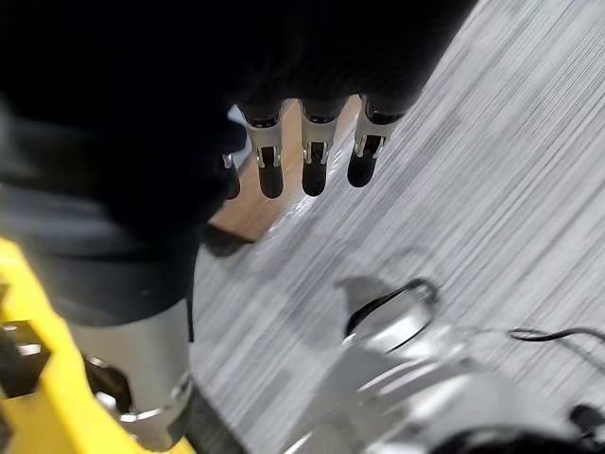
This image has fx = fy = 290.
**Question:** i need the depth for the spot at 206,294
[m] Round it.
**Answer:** Its depth is about 0.65 m.

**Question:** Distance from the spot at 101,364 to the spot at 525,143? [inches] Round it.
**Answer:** I get 26 in.

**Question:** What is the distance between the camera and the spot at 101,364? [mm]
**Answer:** Its depth is about 63 mm.

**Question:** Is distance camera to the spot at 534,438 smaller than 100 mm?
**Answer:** No

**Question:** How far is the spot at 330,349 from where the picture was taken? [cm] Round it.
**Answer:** Roughly 53 cm from the viewpoint.

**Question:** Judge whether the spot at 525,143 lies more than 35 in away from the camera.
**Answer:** No

